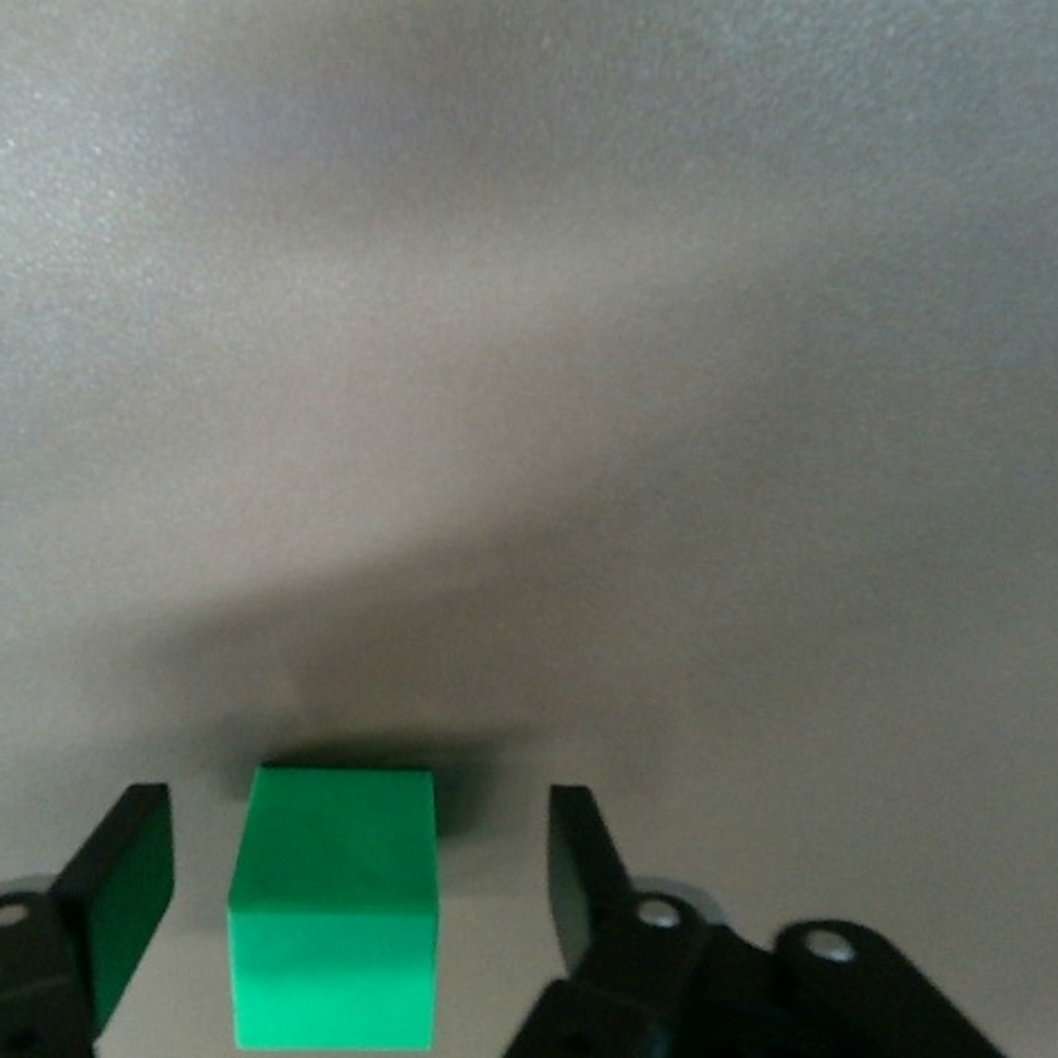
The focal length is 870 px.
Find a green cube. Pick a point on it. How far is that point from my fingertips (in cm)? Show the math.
Where the fingertips would meet: pixel (359, 858), depth ~ 16.4 cm
Green cube: pixel (334, 880), depth ~ 14.8 cm
Forward = object depth - fingertip depth = 14.8 - 16.4 = -1.6 cm
Right of the fingertips ~ -0.3 cm
Down from the fingertips ~ -0.3 cm
Distance = sqrt(forward**2 + right**2 + down**2) = sqrt((-1.6)**2 + (-0.3)**2 + (-0.3)**2) = 1.7 cm
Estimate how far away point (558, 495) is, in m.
0.15
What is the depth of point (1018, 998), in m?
0.20
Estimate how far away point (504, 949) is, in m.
0.19
